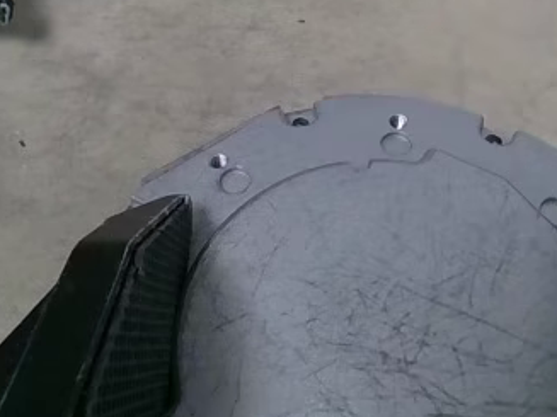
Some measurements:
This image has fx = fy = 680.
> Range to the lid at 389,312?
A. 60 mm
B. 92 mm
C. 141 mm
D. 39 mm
B
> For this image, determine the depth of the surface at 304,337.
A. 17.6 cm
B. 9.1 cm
B
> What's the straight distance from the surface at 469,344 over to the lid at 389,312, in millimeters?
11 mm
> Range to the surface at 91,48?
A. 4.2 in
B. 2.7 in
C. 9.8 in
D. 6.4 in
D
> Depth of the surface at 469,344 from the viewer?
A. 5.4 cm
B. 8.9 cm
B
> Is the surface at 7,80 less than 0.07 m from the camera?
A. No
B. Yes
A
